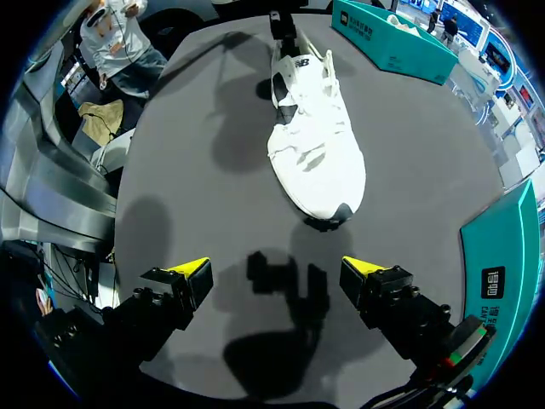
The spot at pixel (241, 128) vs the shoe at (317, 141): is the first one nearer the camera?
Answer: No
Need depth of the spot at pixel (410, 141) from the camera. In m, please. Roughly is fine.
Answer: 0.25
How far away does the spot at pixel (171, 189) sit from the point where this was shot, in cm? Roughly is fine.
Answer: 25
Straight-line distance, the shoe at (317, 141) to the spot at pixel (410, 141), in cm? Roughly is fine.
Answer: 22
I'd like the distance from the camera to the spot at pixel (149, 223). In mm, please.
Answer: 230
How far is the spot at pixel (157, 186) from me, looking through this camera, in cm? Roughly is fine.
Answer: 25
